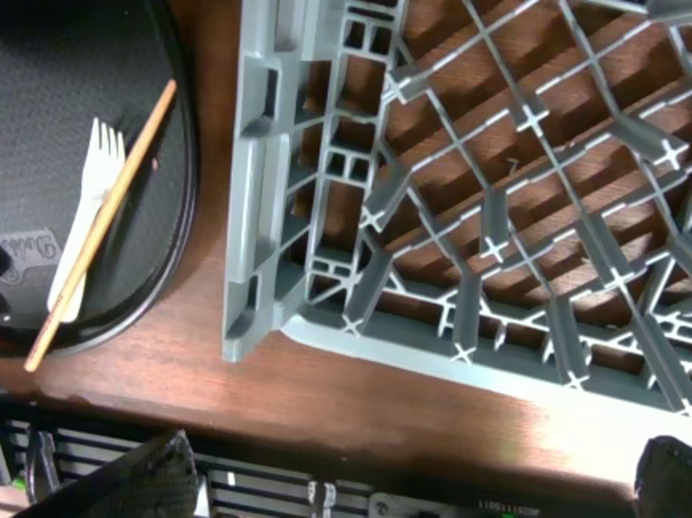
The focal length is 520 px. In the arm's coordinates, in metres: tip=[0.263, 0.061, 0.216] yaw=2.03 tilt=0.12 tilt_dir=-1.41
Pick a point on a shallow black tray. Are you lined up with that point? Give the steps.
Shallow black tray: pixel (40, 56)
Spot straight below the gripper: (465, 184)
Gap right in the image ≈ -0.252 m
Gap up in the image ≈ 0.069 m
Image right, in the arm's axes = (cos(yaw), sin(yaw)) = (cos(2.03), sin(2.03)) = (-0.443, 0.896)
Image up, in the arm's axes = (-sin(yaw), cos(yaw)) = (-0.896, -0.443)
Move = gap right × image right + gap up × image up = -0.252 × (-0.443, 0.896) + 0.069 × (-0.896, -0.443) = (0.050, -0.256) m
New position = tip + move = (0.263, 0.061) + (0.050, -0.256) = (0.313, -0.195) m
Length of the move = √(0.050² + (-0.256)²) = 0.261 m
Lined up (within 0.02 m)? 0.261 ≥ 0.02, so no
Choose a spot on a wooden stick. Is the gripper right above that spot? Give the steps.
Wooden stick: pixel (139, 151)
Spot straight below the gripper: (465, 184)
Gap right in the image ≈ -0.194 m
Gap up in the image ≈ 0.016 m
Image right, in the arm's axes = (cos(yaw), sin(yaw)) = (cos(2.03), sin(2.03)) = (-0.443, 0.896)
Image up, in the arm's axes = (-sin(yaw), cos(yaw)) = (-0.896, -0.443)
Move = gap right × image right + gap up × image up = -0.194 × (-0.443, 0.896) + 0.016 × (-0.896, -0.443) = (0.072, -0.181) m
New position = tip + move = (0.263, 0.061) + (0.072, -0.181) = (0.335, -0.120) m
Length of the move = √(0.072² + (-0.181)²) = 0.195 m
Lined up (within 0.02 m)? 0.195 ≥ 0.02, so no
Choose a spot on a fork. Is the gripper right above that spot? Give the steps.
Fork: pixel (107, 154)
Spot straight below the gripper: (465, 184)
Gap right in the image ≈ -0.221 m
Gap up in the image ≈ 0.012 m
Image right, in the arm's axes = (cos(yaw), sin(yaw)) = (cos(2.03), sin(2.03)) = (-0.443, 0.896)
Image up, in the arm's axes = (-sin(yaw), cos(yaw)) = (-0.896, -0.443)
Move = gap right × image right + gap up × image up = -0.221 × (-0.443, 0.896) + 0.012 × (-0.896, -0.443) = (0.087, -0.203) m
New position = tip + move = (0.263, 0.061) + (0.087, -0.203) = (0.350, -0.142) m
Length of the move = √(0.087² + (-0.203)²) = 0.221 m
Lined up (within 0.02 m)? 0.221 ≥ 0.02, so no
